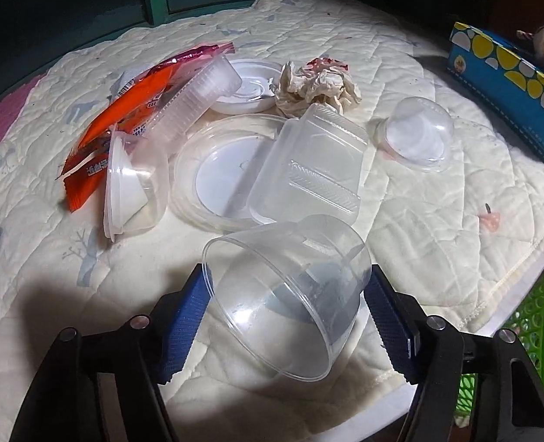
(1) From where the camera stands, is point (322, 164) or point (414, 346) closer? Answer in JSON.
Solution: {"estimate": "point (414, 346)"}
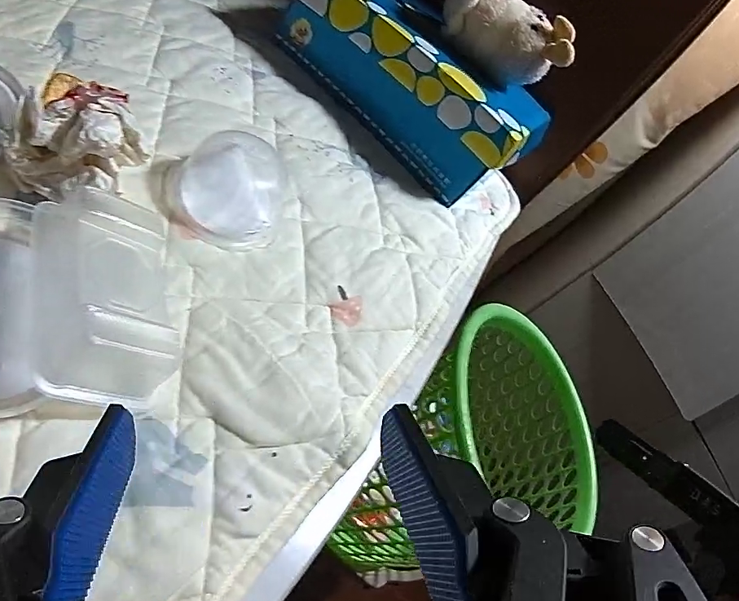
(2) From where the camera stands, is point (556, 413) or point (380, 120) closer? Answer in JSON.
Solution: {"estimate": "point (380, 120)"}
